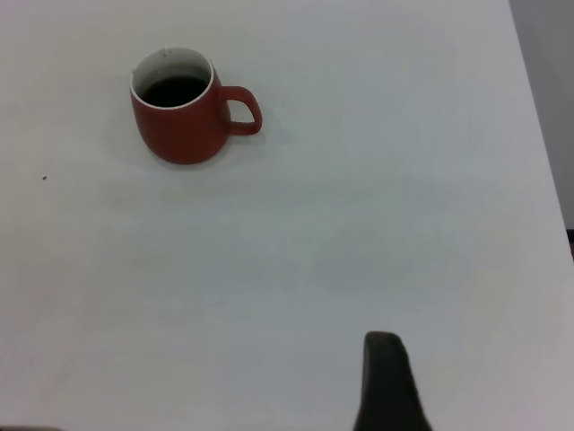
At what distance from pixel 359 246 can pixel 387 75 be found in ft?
0.74

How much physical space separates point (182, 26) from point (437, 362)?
1.585ft

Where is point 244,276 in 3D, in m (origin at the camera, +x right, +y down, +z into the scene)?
(-0.036, 0.053, 0.515)

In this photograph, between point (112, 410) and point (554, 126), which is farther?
point (554, 126)

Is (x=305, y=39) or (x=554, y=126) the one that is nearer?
(x=305, y=39)

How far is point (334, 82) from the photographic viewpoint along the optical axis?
632mm

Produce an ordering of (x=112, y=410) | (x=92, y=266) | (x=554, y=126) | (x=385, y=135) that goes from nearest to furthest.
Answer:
(x=112, y=410)
(x=92, y=266)
(x=385, y=135)
(x=554, y=126)

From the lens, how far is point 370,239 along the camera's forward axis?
1.755ft

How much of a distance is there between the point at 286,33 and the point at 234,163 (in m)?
0.20

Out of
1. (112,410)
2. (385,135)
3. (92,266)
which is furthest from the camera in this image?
(385,135)

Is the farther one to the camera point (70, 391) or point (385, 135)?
point (385, 135)

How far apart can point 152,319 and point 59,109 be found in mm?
272

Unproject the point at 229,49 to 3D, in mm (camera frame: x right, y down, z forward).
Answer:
(-63, -203, 654)

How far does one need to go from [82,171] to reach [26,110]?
10.8 centimetres

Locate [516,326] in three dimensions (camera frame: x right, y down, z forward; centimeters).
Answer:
(21.0, 9.6, 49.5)

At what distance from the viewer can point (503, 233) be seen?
0.54 metres

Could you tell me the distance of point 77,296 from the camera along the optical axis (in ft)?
1.65

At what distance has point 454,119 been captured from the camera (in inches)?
23.88

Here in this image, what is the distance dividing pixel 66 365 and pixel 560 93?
2.566 feet

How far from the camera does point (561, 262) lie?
0.53 m

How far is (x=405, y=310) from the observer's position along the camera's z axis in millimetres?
500

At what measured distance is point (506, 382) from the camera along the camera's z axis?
0.47 meters

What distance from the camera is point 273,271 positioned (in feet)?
1.70
